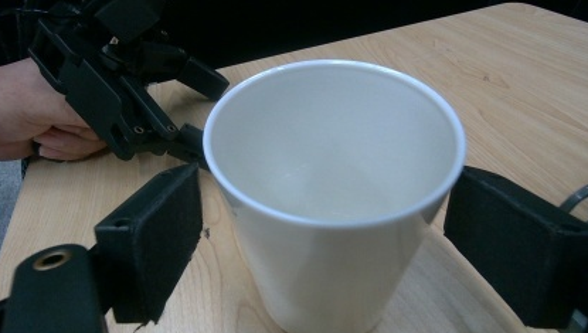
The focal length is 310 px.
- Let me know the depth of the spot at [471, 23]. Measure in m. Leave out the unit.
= 0.387
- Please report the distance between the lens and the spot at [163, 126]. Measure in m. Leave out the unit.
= 0.181
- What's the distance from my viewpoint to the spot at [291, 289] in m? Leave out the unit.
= 0.086
